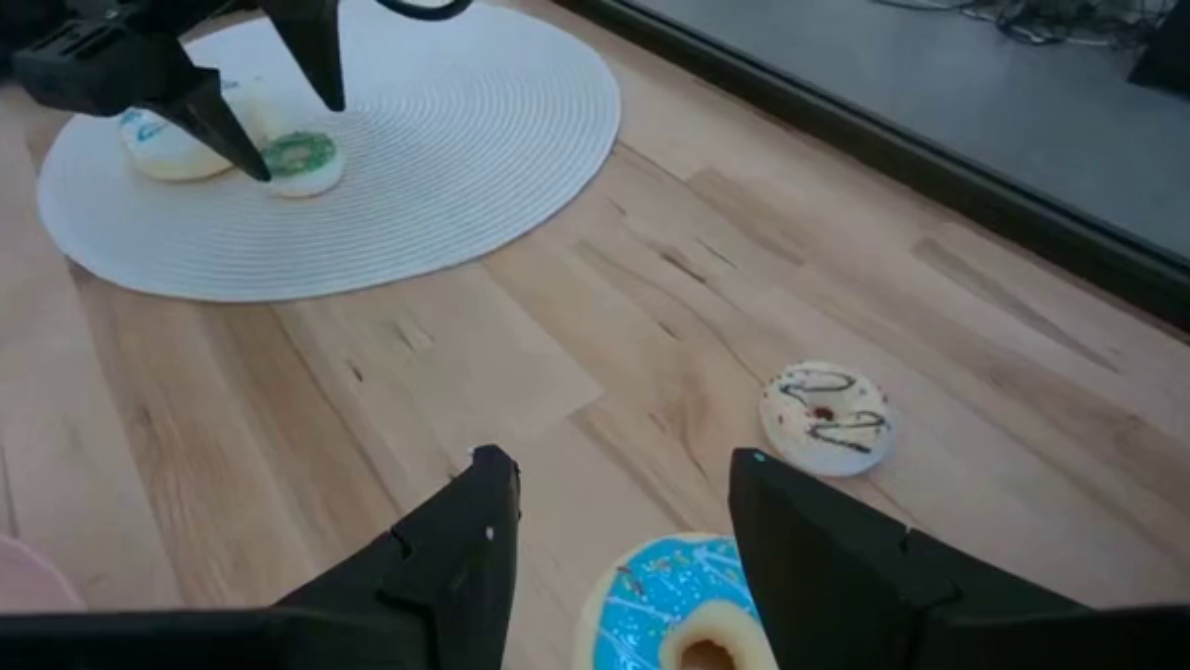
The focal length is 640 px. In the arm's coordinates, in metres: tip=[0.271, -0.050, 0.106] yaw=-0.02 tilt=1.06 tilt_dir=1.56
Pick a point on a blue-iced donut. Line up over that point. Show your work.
Blue-iced donut: pixel (692, 641)
Going straight down, the gripper lands at: (610, 641)
Gap right in the image ≈ 0.024 m
Gap up in the image ≈ 0.002 m
Image right, in the arm's axes = (cos(yaw), sin(yaw)) = (cos(-0.02), sin(-0.02)) = (1.000, -0.020)
Image up, in the arm's axes = (-sin(yaw), cos(yaw)) = (0.020, 1.000)
Move = gap right × image right + gap up × image up = 0.024 × (1.000, -0.020) + 0.002 × (0.020, 1.000) = (0.024, 0.002) m
Goal = tip + move = (0.271, -0.050) + (0.024, 0.002) = (0.295, -0.048) m
Length of the move = √(0.024² + 0.002²) = 0.024 m
Lined up before moving (within 0.02 m)? 0.024 ≥ 0.02, so no
